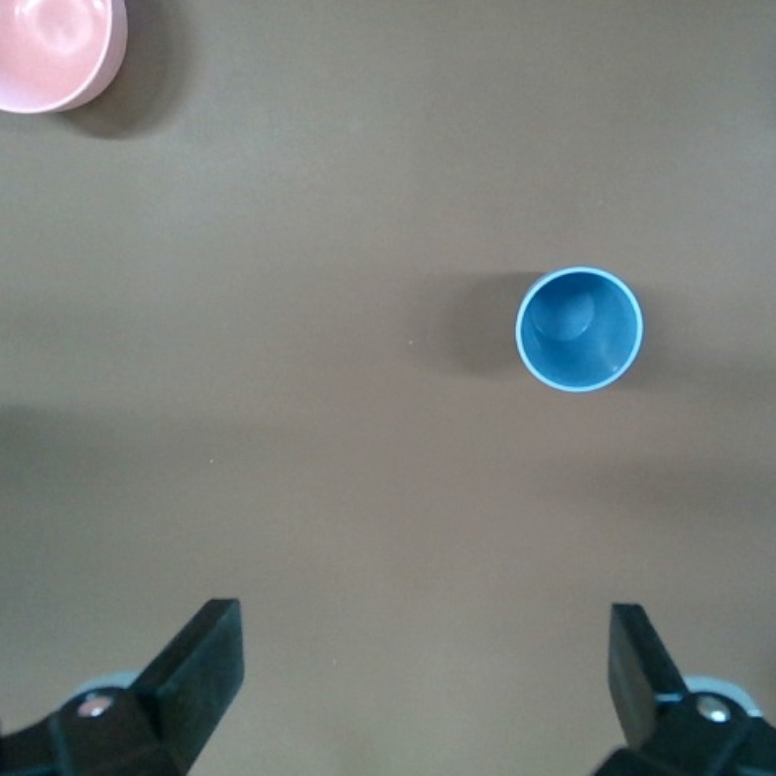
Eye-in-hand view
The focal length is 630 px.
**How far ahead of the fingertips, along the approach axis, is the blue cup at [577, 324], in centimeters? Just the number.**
33.9

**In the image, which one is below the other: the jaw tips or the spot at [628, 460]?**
the jaw tips

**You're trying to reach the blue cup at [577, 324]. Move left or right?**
right

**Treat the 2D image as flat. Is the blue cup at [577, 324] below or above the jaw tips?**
above

